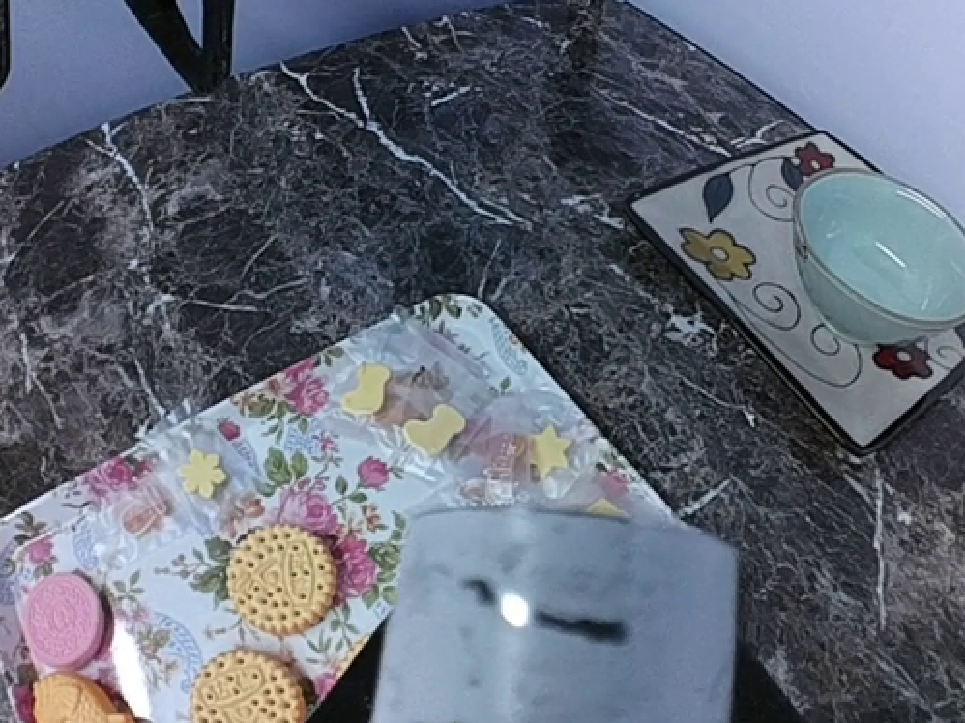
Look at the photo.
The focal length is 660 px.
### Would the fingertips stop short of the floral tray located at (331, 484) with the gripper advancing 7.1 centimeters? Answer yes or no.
yes

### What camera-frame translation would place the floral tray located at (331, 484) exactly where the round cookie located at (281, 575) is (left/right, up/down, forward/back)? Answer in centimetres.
left: 1.1 / down: 2.8 / back: 4.2

